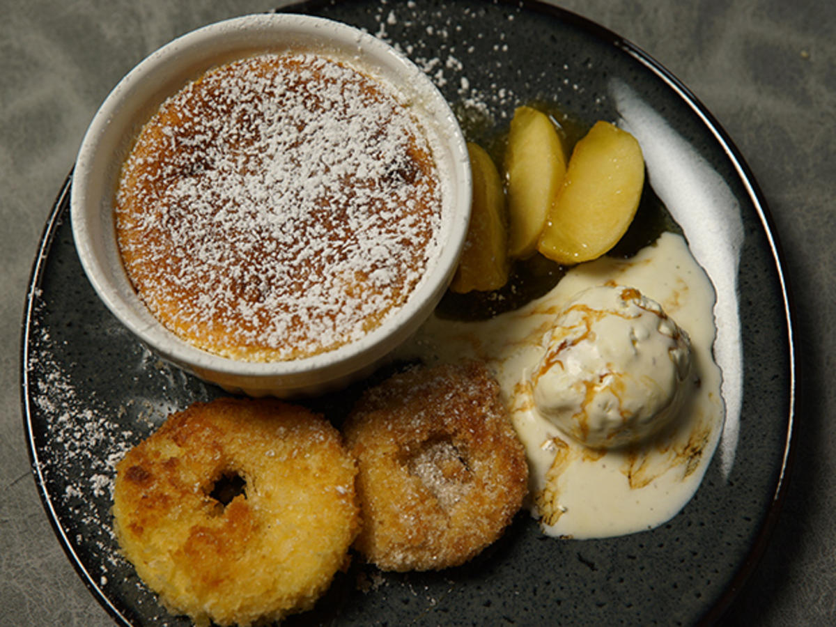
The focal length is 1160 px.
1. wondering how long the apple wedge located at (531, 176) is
4.3 centimeters.
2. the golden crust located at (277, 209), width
8.4 centimeters.
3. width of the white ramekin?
10.0 centimeters.
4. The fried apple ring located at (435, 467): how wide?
5.5 centimeters.
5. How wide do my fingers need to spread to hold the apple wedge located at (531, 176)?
1.7 centimeters.
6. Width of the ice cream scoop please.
4.3 centimeters.
